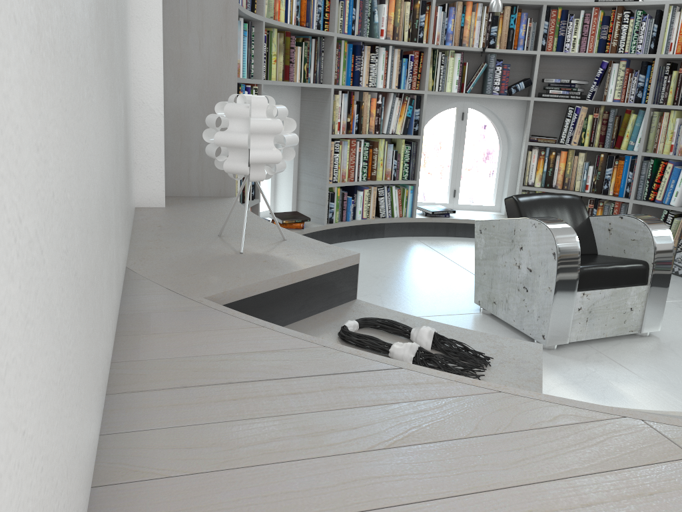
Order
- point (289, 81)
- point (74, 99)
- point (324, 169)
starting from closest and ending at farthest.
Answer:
point (74, 99) < point (289, 81) < point (324, 169)

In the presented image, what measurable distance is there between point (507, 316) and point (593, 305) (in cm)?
45

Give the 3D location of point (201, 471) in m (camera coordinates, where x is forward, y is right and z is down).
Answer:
(0.88, -0.21, 0.35)

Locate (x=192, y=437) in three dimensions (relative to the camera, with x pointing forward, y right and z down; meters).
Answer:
(0.96, -0.24, 0.32)

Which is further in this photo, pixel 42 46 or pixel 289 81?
pixel 289 81

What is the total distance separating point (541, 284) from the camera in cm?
304

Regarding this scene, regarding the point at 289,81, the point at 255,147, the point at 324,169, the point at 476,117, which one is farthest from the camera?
the point at 476,117

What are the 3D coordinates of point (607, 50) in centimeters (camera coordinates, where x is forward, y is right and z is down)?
(483, 218, -154)

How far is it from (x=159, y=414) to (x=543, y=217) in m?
2.62

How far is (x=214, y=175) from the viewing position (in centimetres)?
295

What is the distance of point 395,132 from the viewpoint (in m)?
5.08

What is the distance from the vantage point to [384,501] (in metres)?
0.84

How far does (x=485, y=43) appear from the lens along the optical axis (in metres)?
5.05

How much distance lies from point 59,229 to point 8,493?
11.4 inches

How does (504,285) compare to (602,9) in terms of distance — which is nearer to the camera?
(504,285)

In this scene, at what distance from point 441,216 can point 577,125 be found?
138 centimetres

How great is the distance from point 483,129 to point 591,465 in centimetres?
3213

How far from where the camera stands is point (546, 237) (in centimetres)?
300

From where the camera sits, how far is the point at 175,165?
2.89 meters

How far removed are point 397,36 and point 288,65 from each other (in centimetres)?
112

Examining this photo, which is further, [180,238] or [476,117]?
[476,117]

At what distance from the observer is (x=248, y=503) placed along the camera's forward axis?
816 mm

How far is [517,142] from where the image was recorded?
5509 mm
